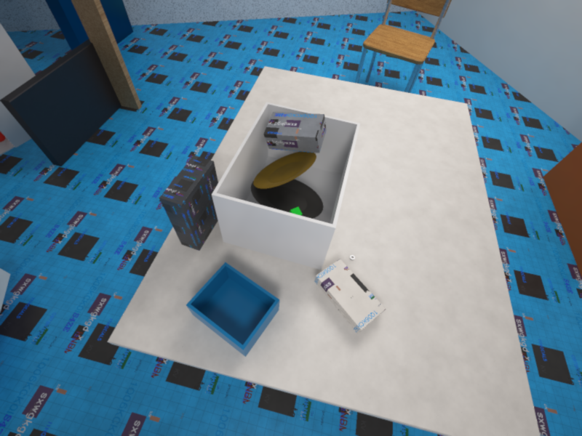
how far is point (239, 331) from point (361, 118) in real life
In meters, please. Number only.
0.995

What's the depth of the plate seen at (290, 198) in this frame, in meters? Number only.
0.880

Tell me how far into the scene the box seen at (192, 202) sits, measured from the camera. In meters, please. Number only.
0.710

